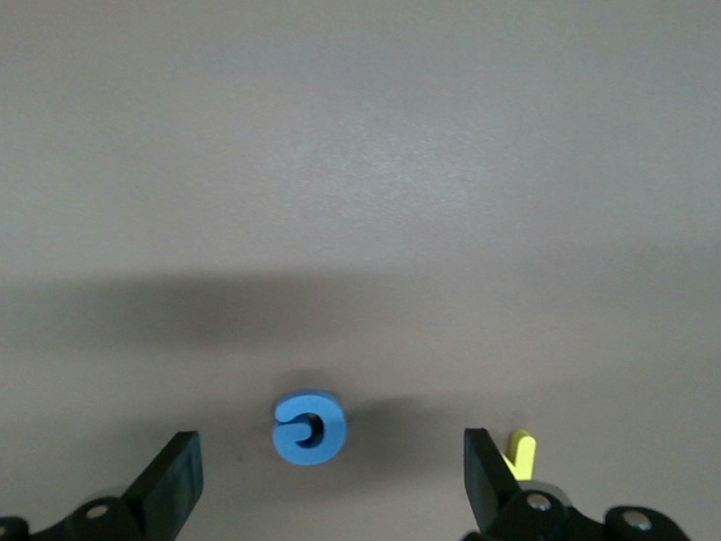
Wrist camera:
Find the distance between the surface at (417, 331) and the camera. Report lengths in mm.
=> ~196 millimeters
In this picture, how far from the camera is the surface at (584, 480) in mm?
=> ~210 millimeters
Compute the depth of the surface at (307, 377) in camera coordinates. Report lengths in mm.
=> ~192 millimeters
